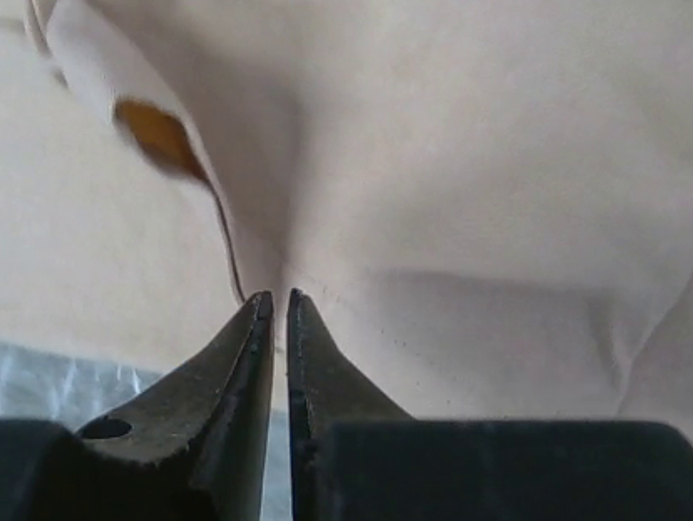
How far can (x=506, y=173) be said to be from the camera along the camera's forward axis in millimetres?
165

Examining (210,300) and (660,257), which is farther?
(210,300)

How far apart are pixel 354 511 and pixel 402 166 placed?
147 millimetres

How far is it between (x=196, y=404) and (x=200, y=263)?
0.126 meters

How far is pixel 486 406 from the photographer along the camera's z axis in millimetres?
188

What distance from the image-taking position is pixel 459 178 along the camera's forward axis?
0.557 feet

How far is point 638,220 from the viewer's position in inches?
6.24

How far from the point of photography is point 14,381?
256 millimetres

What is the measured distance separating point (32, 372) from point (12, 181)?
77 mm

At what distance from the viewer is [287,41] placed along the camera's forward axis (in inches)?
6.79

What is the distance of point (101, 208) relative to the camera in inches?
8.34

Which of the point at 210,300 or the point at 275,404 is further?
the point at 210,300

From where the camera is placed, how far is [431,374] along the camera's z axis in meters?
0.191

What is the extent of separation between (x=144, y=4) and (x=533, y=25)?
4.07 inches

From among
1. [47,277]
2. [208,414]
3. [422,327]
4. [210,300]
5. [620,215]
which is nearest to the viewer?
[208,414]

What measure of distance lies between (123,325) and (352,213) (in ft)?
0.316

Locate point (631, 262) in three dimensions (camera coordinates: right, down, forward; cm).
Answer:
(6.8, 0.0, 16.2)

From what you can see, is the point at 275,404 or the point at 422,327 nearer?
the point at 275,404

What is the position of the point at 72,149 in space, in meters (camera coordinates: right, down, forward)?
(-0.090, -0.036, 0.209)

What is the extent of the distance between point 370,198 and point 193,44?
6.6cm

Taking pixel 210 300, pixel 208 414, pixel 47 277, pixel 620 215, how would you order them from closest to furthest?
pixel 208 414 < pixel 620 215 < pixel 210 300 < pixel 47 277

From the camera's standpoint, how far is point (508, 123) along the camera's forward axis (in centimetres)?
16.1

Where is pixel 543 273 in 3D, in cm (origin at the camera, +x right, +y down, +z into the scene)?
(5.0, 0.3, 17.0)
